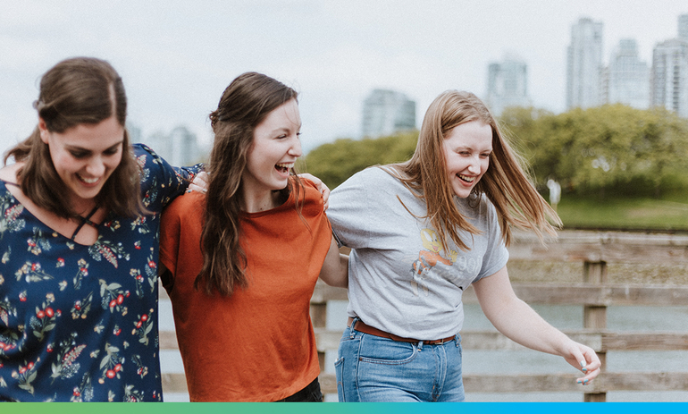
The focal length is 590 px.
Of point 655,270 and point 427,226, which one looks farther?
point 655,270

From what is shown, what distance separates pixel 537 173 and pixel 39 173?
34.8 meters

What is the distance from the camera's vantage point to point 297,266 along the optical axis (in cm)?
175

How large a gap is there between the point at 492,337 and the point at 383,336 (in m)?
1.62

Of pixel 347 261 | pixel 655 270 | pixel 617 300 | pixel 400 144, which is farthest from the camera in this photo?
pixel 400 144

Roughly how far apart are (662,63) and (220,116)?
4746 cm

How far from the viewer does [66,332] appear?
134cm

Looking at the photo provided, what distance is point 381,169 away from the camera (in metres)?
1.97

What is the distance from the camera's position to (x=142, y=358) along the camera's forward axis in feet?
4.89

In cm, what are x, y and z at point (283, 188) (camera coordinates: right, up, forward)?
(-18, 6, 177)

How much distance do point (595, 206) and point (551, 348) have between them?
36.7 m

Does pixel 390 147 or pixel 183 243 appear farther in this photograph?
pixel 390 147

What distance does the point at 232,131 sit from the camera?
1.69 metres

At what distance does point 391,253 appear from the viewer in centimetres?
186

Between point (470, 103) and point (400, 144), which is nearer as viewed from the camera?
point (470, 103)

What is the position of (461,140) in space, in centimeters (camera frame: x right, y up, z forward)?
(37, 21, 186)

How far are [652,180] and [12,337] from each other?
121 feet

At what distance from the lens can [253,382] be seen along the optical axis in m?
1.68

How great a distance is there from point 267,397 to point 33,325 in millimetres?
666

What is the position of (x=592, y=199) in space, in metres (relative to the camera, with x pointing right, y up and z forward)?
(15.16, 0.44, 35.94)

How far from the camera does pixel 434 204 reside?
6.24 ft

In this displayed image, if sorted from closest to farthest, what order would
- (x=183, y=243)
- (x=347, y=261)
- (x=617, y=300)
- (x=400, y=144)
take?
(x=183, y=243), (x=347, y=261), (x=617, y=300), (x=400, y=144)

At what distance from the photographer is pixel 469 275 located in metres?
1.96
